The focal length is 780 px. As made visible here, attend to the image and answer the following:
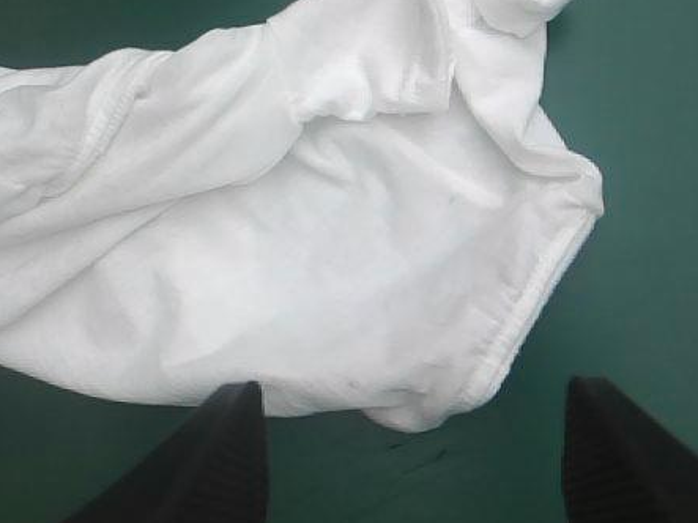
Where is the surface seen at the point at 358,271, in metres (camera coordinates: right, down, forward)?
(0.004, 0.004, 0.329)

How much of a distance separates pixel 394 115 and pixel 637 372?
0.470 feet

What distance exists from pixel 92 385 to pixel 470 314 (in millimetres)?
165

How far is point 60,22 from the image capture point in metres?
0.360

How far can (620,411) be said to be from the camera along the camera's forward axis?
103 millimetres

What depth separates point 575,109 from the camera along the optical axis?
0.316 m

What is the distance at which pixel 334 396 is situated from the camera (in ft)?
1.075

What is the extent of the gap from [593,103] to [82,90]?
0.217 metres

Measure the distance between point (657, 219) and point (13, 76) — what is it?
28.2 centimetres

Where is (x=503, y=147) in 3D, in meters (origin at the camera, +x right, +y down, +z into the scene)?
(0.062, -0.046, 0.308)

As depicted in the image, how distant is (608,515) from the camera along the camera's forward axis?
99 millimetres

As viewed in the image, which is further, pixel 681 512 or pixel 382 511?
pixel 382 511

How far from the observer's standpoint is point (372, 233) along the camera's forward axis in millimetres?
329

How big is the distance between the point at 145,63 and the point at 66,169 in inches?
2.24

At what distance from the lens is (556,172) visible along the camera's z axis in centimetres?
30.4

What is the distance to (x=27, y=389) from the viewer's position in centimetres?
35.5

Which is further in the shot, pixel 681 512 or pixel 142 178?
pixel 142 178

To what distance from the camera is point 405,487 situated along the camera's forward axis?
0.322 meters

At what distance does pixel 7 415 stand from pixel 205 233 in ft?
0.389

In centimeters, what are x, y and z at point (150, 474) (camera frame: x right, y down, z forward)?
(-2.3, 2.5, 9.3)
